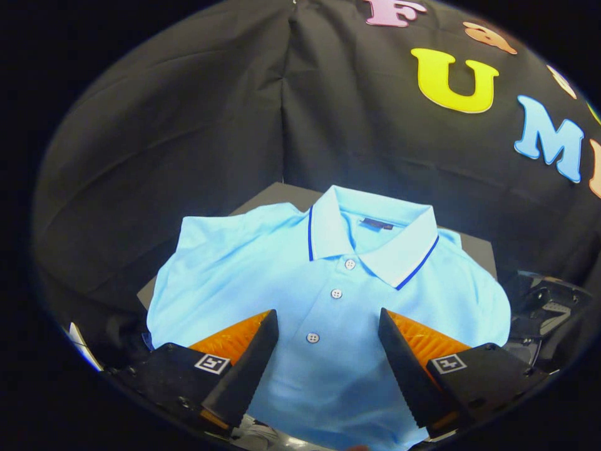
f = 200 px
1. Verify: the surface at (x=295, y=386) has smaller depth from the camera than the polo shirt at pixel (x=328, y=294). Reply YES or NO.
YES.
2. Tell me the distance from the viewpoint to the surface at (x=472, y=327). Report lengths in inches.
Maybe 4.3 in.
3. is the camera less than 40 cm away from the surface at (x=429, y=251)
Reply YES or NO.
YES.
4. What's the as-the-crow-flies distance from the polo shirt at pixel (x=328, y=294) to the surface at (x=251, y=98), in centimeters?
That's roughly 70.3 cm.
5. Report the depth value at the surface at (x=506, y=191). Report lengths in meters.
Around 0.436 m.
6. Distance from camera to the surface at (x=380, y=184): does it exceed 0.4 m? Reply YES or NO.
YES.
